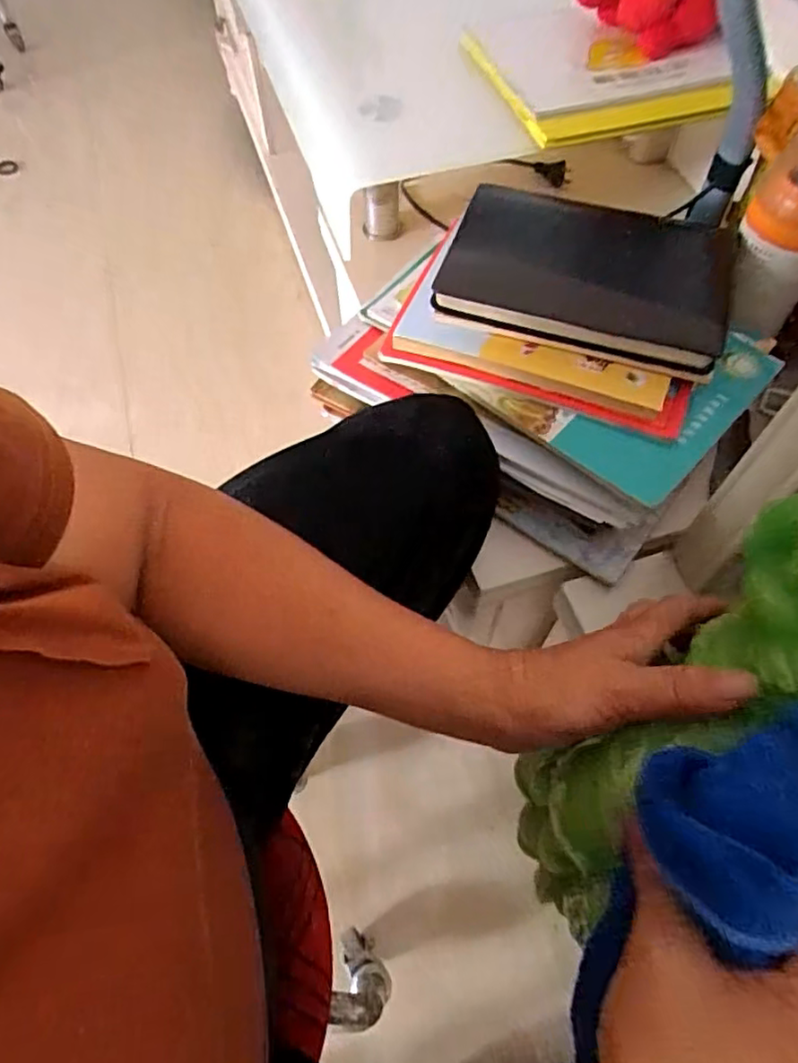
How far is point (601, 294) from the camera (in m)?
0.471
